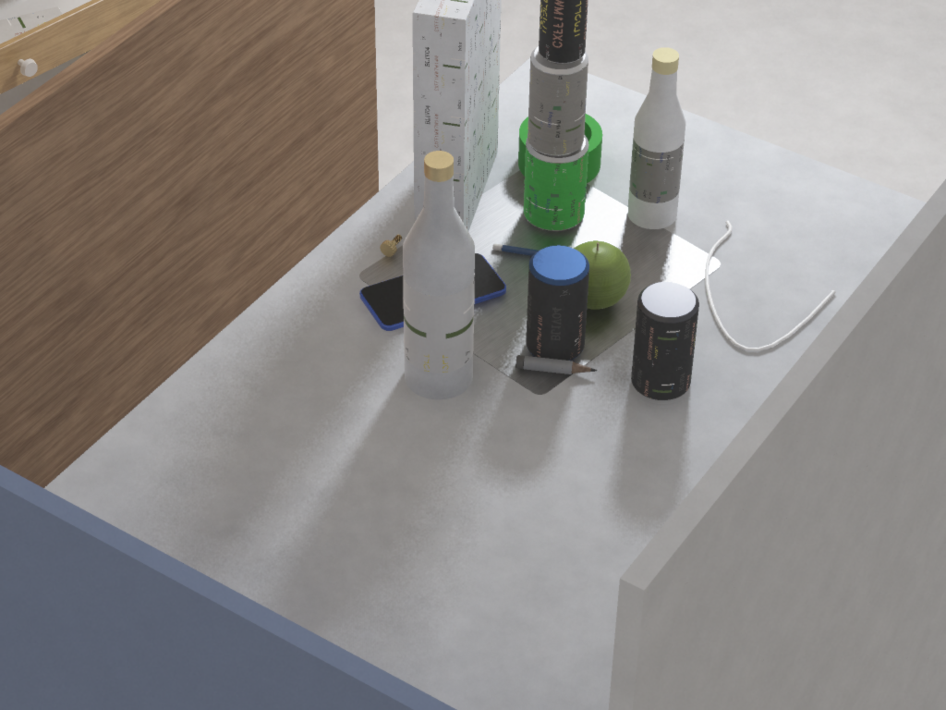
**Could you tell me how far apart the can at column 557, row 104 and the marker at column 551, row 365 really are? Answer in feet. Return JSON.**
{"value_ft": 1.0}

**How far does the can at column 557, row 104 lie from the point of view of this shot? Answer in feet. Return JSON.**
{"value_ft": 8.1}

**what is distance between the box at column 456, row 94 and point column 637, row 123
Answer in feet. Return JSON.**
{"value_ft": 0.8}

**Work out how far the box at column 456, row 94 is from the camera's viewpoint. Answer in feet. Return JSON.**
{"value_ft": 7.9}

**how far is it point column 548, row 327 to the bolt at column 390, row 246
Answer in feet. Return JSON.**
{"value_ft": 0.8}

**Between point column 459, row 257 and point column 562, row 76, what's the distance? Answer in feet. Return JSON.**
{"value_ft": 1.0}

